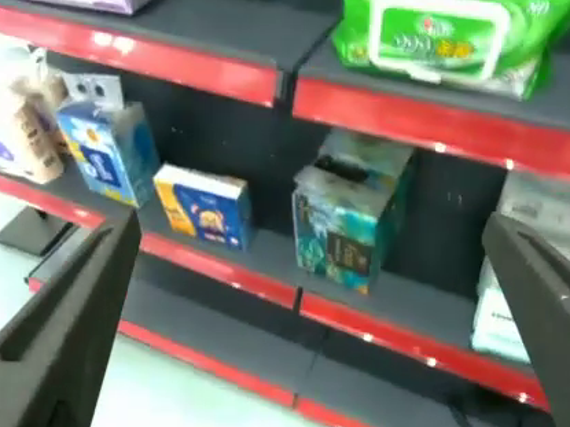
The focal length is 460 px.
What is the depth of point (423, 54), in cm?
41.3
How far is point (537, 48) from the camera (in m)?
0.380
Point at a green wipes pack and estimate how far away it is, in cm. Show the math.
Location: (466, 41)
Opposite edges: (334, 45), (552, 45)
Apparent span = 552 - 334 = 218 px
Actual span ≈ 19.2 cm
Distance = focal length · actual span / apparent span = 460 · 19.2 / 218 = 40.5 cm
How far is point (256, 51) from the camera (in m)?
0.478
